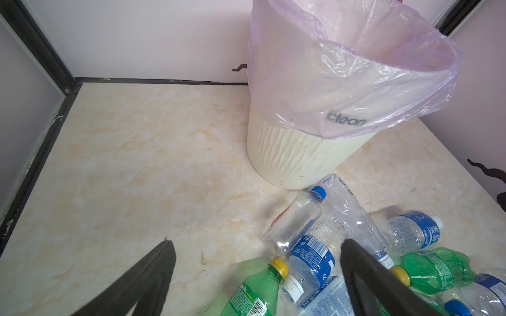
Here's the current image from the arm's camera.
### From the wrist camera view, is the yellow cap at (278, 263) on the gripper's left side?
no

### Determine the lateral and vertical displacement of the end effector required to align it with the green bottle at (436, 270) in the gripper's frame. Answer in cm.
The sideways and vertical offset from the gripper's axis to the green bottle at (436, 270) is 31.8 cm right and 22.8 cm down.

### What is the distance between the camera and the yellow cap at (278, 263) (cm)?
Around 28.5 cm.

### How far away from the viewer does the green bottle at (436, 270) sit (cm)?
The camera is 31.0 cm from the green bottle at (436, 270).

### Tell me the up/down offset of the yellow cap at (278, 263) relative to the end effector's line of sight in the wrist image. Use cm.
It's 19.3 cm down.

